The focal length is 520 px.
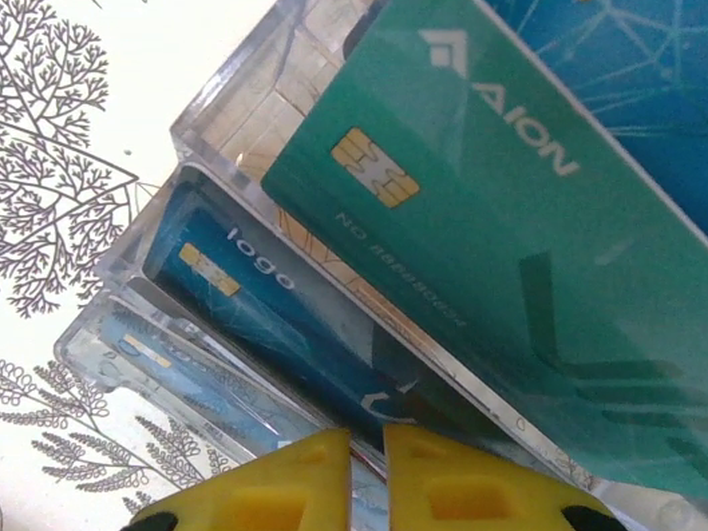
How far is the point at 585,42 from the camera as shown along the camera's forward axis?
0.043 metres

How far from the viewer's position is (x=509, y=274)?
0.203ft

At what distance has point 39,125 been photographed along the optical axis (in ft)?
0.403

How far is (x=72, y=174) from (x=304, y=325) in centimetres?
8.1

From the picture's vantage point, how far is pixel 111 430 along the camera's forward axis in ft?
0.441

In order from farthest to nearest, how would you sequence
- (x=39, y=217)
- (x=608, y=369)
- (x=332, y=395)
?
(x=39, y=217)
(x=332, y=395)
(x=608, y=369)

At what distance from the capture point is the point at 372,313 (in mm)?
75

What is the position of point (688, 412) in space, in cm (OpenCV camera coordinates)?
(4.2, 1.9, 6.5)

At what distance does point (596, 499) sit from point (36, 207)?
0.130 metres

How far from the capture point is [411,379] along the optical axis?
8.1 centimetres

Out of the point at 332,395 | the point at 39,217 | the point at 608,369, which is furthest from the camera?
the point at 39,217

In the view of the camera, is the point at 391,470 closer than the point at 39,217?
Yes

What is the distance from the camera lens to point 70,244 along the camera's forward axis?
0.127m

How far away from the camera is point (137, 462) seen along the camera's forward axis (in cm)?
13.6

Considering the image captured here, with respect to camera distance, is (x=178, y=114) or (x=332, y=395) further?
(x=178, y=114)

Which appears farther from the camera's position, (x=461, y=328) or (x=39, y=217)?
(x=39, y=217)

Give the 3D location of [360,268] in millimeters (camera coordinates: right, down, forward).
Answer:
(1, 0, 74)

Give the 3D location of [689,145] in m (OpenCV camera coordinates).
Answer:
(0.030, -0.011, 0.045)

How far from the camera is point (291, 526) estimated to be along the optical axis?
0.070m

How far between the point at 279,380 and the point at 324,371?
1.1 centimetres

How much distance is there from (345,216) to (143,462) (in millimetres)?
105

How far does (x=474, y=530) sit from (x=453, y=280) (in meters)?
0.029

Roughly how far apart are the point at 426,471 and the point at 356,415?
0.022m
